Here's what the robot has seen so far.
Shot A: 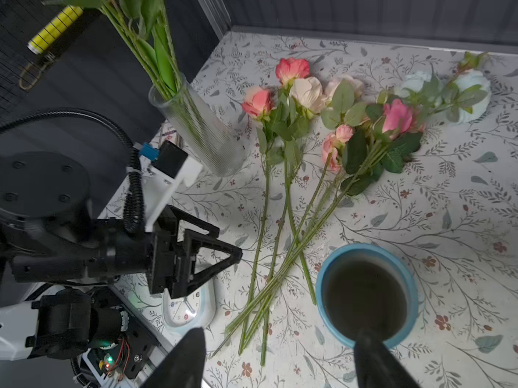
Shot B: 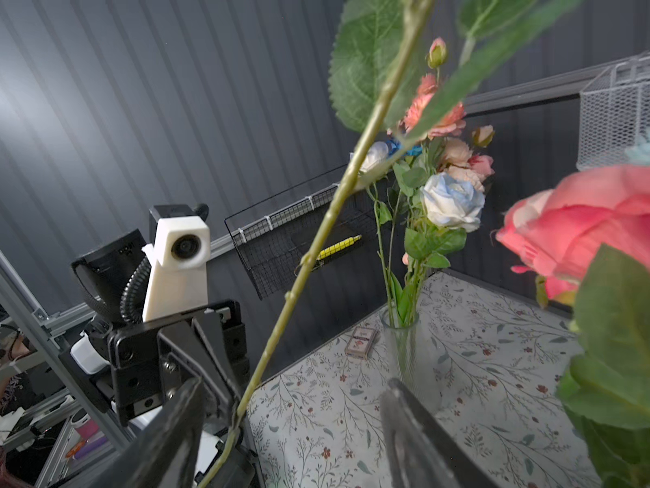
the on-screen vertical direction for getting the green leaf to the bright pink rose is up
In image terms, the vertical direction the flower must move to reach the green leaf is down.
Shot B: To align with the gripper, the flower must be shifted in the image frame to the left.
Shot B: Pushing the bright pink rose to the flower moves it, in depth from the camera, farther
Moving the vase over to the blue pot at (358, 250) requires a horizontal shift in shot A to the right.
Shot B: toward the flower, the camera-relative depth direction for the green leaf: farther
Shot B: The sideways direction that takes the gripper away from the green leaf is left.
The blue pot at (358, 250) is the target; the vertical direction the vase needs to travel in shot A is down.
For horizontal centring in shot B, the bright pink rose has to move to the left.
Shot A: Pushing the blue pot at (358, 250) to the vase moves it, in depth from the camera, farther
